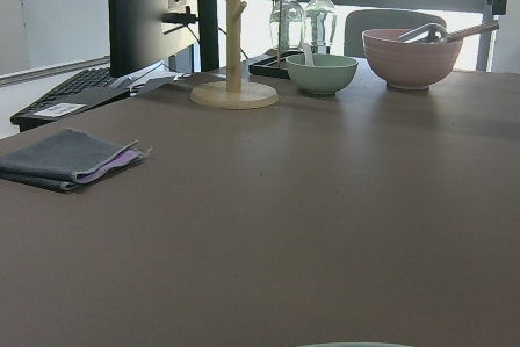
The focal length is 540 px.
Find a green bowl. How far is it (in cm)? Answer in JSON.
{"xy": [331, 72], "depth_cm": 94.5}
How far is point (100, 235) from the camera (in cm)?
47.0
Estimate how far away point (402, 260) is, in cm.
45.1
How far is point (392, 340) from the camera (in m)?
0.35
